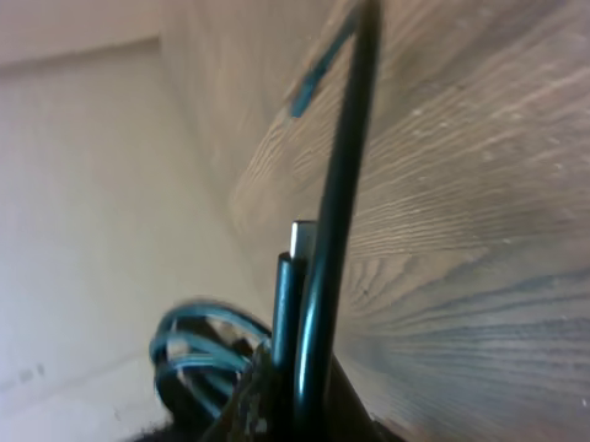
Question: How far away does the spot at pixel <353, 295> sit from the point where this was shot, in cm?
Answer: About 39.2 cm.

Question: Estimate the camera's range to the spot at pixel <287, 54>. In cm, please.
Answer: About 33.0 cm.

Question: how far away is the spot at pixel <391, 120> from the camera in this shot
In cm, please.
Answer: About 23.7 cm.

Question: Between the spot at pixel <196, 238> and the spot at pixel <384, 64>, what's closest to the camera?
Answer: The spot at pixel <384, 64>.

Question: Work out how far the spot at pixel <518, 179> is from the camera's viewpoint. In cm, please.
Answer: About 17.1 cm.

